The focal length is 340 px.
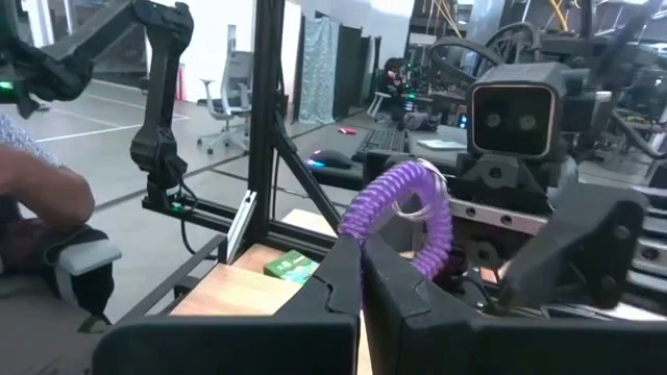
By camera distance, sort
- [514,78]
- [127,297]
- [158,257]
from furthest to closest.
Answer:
[158,257]
[127,297]
[514,78]

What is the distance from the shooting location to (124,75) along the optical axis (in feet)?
16.923

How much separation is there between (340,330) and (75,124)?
4882 millimetres

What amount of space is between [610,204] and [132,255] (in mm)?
2097

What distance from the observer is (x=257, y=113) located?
0.569m

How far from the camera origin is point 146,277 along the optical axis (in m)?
1.685

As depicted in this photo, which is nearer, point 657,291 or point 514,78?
point 657,291

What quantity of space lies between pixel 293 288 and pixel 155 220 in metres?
2.186

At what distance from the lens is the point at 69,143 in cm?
326.6

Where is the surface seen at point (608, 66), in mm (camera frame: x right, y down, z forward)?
(198, -88, 238)

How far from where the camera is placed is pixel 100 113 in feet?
14.726

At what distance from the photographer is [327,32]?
177.79 inches

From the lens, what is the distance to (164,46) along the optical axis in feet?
2.126

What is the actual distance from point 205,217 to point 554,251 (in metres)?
0.656

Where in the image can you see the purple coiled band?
(361, 214)

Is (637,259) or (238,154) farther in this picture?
(238,154)

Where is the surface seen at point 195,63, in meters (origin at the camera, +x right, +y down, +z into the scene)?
(-1.707, -1.600, 4.254)

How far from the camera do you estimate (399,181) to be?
0.127 m
